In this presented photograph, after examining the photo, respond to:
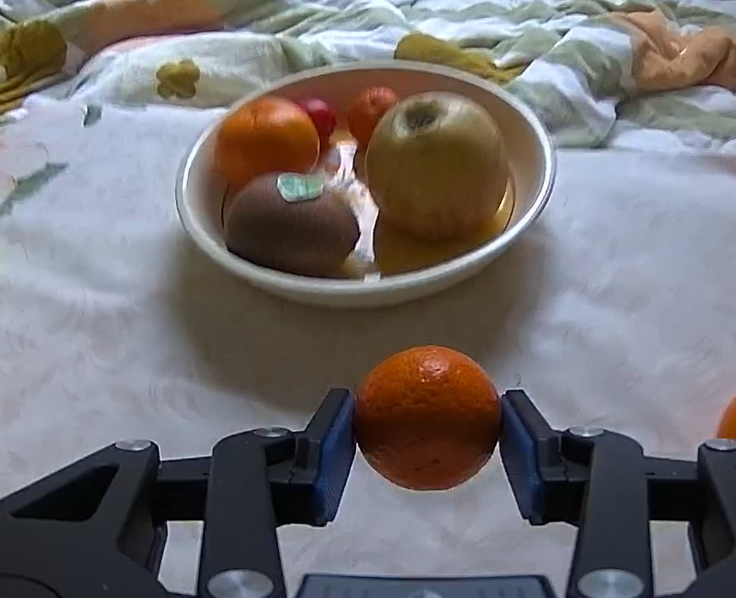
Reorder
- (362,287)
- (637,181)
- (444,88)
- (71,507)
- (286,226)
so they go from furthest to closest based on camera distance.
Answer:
(444,88) → (637,181) → (286,226) → (362,287) → (71,507)

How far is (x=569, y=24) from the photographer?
2.697 ft

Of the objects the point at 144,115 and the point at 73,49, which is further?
the point at 73,49

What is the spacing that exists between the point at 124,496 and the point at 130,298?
0.817ft

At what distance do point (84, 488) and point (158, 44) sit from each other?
0.872m

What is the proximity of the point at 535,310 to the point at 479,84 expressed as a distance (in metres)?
0.152

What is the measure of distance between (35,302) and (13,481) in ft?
0.358

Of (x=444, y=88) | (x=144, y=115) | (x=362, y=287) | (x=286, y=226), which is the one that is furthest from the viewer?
(x=144, y=115)

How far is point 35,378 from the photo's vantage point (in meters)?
0.278

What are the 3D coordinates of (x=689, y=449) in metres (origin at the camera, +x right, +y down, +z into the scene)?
(0.128, 0.063, 0.225)

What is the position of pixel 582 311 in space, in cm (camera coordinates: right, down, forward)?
(9.8, 0.6, 27.8)

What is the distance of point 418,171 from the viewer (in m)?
0.280

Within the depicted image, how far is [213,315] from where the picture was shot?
0.973 feet

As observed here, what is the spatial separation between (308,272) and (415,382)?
158 millimetres

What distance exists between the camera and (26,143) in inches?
16.87

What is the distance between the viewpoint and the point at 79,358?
0.285 meters

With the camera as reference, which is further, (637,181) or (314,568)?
(637,181)

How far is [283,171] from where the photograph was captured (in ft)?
1.045

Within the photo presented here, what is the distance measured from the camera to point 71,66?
91.7cm

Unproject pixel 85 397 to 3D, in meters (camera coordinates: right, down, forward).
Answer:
(-0.131, 0.047, 0.270)

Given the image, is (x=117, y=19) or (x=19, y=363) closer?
(x=19, y=363)

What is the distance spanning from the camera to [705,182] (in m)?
0.336

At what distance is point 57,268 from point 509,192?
0.838 ft
